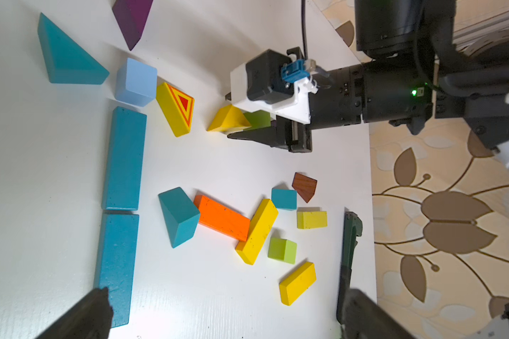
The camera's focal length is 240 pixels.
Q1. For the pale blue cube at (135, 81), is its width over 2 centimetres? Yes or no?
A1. yes

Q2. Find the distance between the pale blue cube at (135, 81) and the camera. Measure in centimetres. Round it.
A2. 22 centimetres

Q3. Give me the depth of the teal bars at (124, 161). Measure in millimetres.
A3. 221 millimetres

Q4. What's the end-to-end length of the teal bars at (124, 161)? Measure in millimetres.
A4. 90 millimetres

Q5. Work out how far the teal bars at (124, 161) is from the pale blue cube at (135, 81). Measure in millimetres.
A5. 69 millimetres

